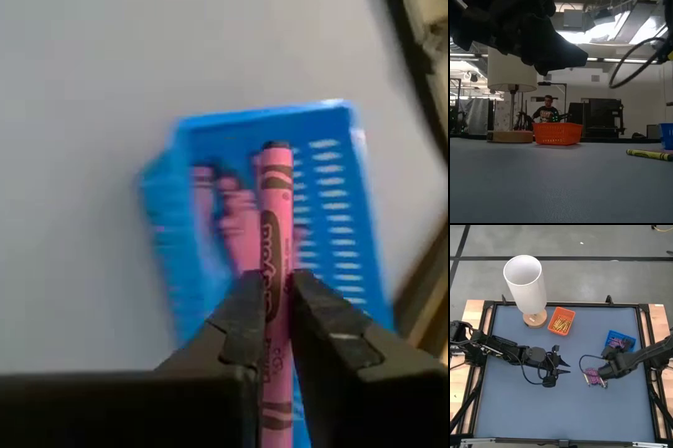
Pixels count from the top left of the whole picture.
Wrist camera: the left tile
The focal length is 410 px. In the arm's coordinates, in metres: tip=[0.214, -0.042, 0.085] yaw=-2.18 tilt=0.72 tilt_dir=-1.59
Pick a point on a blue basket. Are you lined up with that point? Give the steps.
Blue basket: pixel (336, 213)
Where the gripper would land if lowered vertically: (193, 273)
Gap right in the image ≈ 0.103 m
Gap up in the image ≈ 0.025 m
Image right, in the arm's axes = (cos(yaw), sin(yaw)) = (cos(-2.18), sin(-2.18)) = (-0.572, -0.820)
Image up, in the arm's axes = (-sin(yaw), cos(yaw)) = (0.820, -0.572)
Move = gap right × image right + gap up × image up = 0.103 × (-0.572, -0.820) + 0.025 × (0.820, -0.572) = (-0.038, -0.099) m
Target = tip + move = (0.214, -0.042) + (-0.038, -0.099) = (0.176, -0.141) m
Distance to move = √((-0.038)² + (-0.099)²) = 0.106 m
Lined up (within 0.02 m)? 0.106 ≥ 0.02, so no
